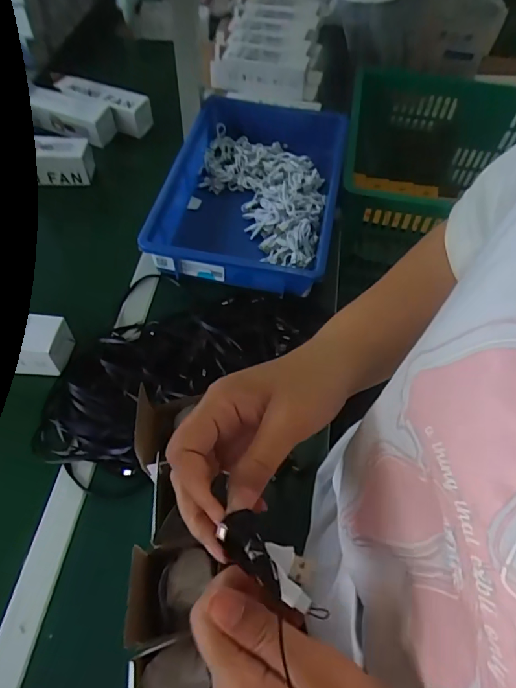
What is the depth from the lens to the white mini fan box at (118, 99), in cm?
92.9
